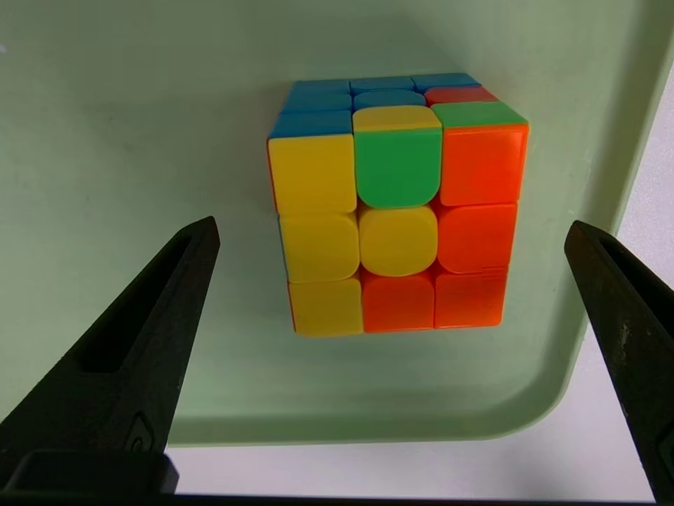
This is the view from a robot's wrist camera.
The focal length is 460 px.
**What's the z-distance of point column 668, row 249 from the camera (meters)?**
Around 0.177 meters.

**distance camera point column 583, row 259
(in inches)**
Close to 4.2 inches.

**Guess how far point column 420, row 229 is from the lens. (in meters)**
Estimated at 0.108 meters.

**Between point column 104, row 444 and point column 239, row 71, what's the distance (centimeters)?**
approx 11.7 centimeters

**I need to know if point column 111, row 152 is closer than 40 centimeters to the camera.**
yes

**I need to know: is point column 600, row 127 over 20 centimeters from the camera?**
no

